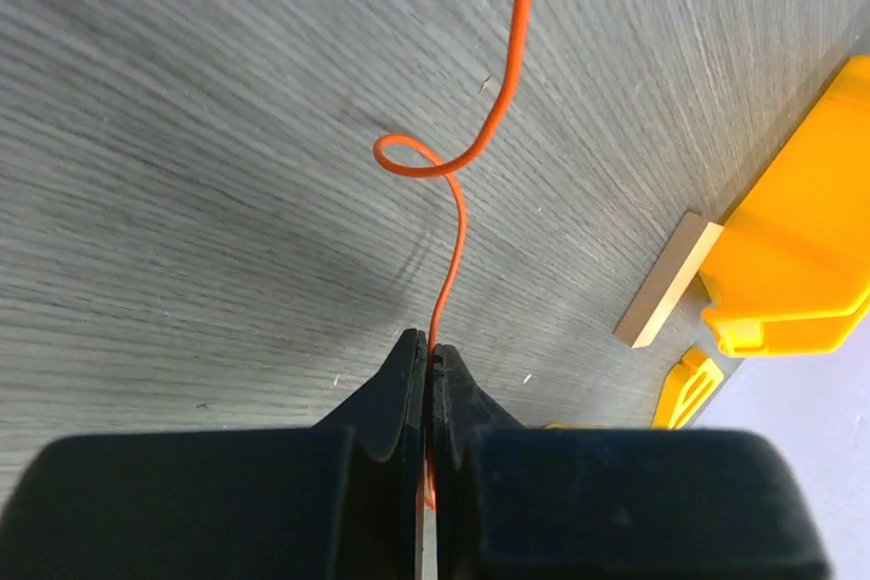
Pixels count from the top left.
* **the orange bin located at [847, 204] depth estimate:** 26.9 centimetres.
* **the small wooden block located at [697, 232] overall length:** 7.4 centimetres.
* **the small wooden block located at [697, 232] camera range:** 25.6 centimetres.
